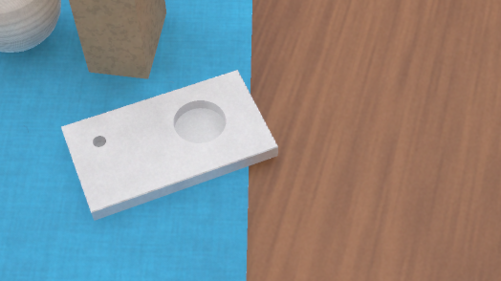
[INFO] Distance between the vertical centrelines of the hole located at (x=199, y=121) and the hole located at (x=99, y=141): 5.2 centimeters
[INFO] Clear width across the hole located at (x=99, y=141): 0.7 centimeters
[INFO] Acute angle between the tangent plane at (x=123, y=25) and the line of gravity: 0 degrees
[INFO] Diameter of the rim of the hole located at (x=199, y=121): 2.7 centimeters
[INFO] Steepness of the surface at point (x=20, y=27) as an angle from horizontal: 79 degrees
